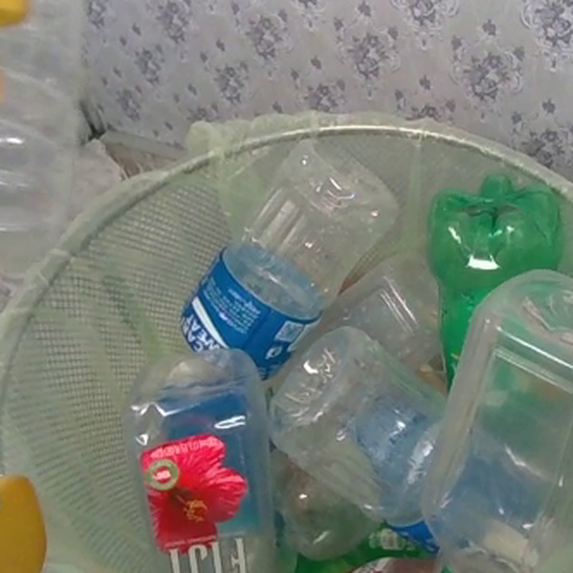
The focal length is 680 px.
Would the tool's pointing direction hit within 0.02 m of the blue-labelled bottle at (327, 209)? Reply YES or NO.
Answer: NO.
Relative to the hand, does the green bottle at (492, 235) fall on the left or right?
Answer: Pretty sure it's right.
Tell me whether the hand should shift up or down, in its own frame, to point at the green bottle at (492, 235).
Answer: To aim directly at the green bottle at (492, 235), the end effector must shift, in its own frame, down.
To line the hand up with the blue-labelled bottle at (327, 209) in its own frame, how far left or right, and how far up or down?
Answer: The gripper should go 0.019 m left and 0.046 m down.
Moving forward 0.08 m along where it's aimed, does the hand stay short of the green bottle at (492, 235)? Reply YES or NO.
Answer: YES.
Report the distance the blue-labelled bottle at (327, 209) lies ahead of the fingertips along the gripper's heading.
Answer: 0.224 m from the fingertips.
